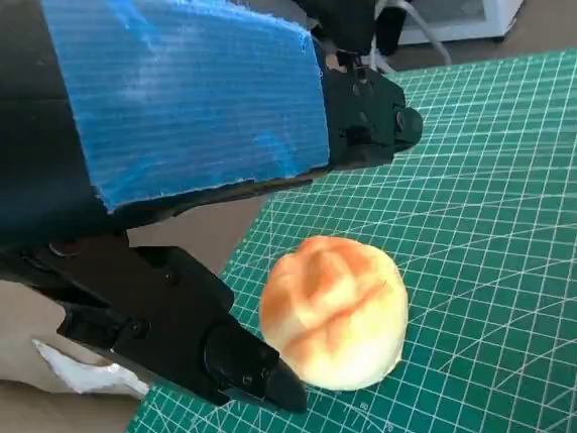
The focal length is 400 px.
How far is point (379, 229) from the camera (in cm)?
24.6
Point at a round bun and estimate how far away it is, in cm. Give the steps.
Position in the image: (335, 298)
Opposite edges: (318, 385), (349, 239)
Size in the image = √((349 − 318)² + (385 − 239)²) = 149 px
Physical size ≈ 6.8 cm
Depth = focal length × physical size / size in the image = 400 × 6.8 / 149 = 18.3 cm
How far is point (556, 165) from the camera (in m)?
0.22
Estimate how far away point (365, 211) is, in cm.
26.1
